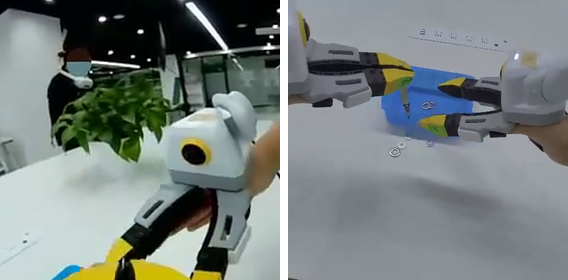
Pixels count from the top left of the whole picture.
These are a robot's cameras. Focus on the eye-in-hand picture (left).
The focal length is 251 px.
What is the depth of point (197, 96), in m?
5.557
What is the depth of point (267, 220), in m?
0.418
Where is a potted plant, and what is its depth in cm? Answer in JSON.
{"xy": [118, 115], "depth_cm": 74.2}
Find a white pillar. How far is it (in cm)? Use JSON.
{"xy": [17, 90], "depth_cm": 302.8}
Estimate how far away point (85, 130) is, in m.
0.778
